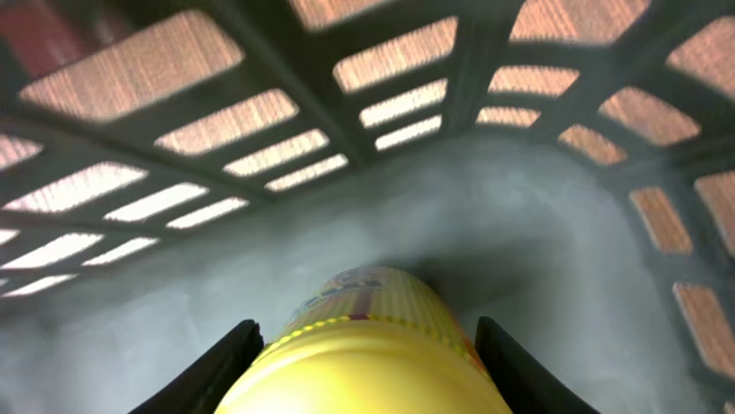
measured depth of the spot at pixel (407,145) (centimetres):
12.0
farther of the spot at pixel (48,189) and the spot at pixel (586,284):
spot at pixel (586,284)
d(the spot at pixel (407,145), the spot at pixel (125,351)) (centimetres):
14.3
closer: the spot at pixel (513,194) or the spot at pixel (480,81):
spot at pixel (480,81)
